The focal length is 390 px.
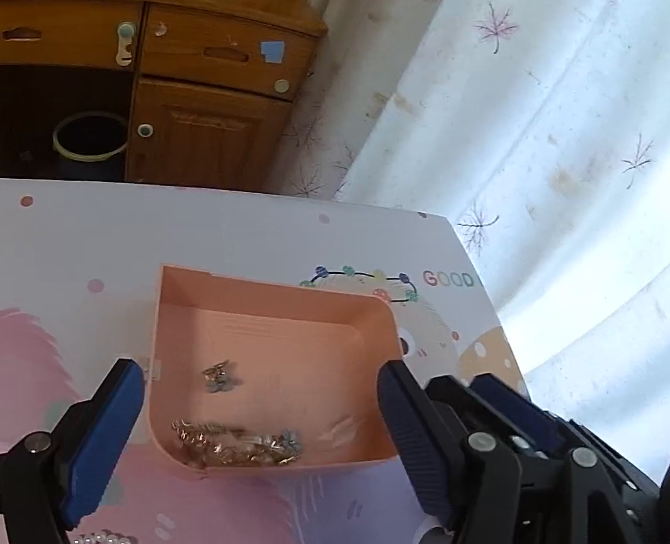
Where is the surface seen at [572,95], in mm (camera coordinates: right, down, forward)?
(262, -177, 323)

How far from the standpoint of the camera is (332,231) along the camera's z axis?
1.319 feet

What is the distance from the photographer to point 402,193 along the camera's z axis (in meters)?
0.558

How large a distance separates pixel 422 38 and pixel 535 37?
0.494ft

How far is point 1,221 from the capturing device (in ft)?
0.770

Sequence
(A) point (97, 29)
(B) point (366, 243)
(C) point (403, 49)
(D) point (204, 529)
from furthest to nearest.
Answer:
(A) point (97, 29) > (C) point (403, 49) > (B) point (366, 243) > (D) point (204, 529)

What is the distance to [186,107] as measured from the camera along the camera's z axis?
0.710m

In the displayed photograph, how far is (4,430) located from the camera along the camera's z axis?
0.162 m

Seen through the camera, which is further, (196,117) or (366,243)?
(196,117)

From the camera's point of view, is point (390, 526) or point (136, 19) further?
point (136, 19)

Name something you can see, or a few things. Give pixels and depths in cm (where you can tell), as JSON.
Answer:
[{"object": "peach tray", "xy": [172, 352], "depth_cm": 25.0}, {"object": "gold chain", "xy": [235, 443]}, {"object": "wooden desk", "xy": [71, 68]}, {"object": "small flower earring", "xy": [219, 377], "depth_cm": 25.3}]

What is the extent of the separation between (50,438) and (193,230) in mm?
280

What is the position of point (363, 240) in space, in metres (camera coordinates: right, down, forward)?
(0.031, -0.034, 0.416)

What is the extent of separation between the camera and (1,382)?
17.7 cm

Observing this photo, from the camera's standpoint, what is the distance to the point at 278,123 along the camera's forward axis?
0.809m

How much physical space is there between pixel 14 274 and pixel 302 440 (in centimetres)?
25.3

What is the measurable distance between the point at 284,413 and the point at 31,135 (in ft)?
4.061

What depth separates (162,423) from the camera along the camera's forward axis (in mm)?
218
